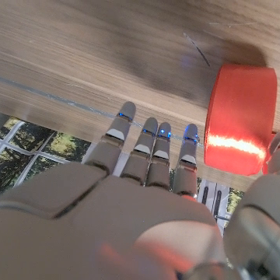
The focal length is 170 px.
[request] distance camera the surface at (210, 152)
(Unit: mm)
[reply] The camera is 126 millimeters from the surface at (210, 152).
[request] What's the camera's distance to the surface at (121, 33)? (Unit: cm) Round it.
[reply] I'd estimate 18 centimeters.
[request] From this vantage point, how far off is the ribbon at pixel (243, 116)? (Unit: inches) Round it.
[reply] Depth: 4 inches.
